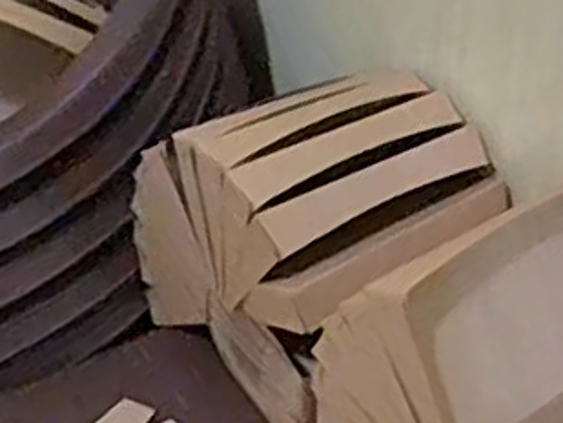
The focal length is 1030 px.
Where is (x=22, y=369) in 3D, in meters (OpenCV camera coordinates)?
(-0.193, 0.118, 0.807)

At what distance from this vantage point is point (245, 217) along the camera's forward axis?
63.3cm

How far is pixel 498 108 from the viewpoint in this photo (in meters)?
0.685

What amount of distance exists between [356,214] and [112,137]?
0.729 ft

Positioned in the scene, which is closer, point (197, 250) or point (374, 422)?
point (374, 422)

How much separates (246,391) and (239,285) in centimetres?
8.5

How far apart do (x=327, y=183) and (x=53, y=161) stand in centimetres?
23.5

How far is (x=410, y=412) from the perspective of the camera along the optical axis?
537 millimetres

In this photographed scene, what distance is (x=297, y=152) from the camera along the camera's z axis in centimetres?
65.7

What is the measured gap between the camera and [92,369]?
0.797 m

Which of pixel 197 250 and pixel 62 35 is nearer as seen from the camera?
pixel 197 250

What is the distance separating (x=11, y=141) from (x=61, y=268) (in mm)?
105

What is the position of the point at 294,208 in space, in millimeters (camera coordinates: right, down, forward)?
(8, -2, 626)

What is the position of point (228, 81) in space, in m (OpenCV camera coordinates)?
(-0.045, -0.111, 0.883)

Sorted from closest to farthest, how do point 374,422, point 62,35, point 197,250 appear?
point 374,422 → point 197,250 → point 62,35

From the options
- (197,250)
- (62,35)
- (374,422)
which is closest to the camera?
(374,422)

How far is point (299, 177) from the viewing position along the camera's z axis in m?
0.641

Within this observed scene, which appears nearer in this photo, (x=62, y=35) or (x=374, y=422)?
(x=374, y=422)

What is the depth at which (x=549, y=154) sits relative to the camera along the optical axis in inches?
25.72

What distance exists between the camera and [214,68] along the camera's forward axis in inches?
33.71

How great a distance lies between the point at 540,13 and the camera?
24.61 inches

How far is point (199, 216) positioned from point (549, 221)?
23.2 centimetres

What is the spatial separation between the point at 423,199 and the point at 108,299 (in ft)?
0.912
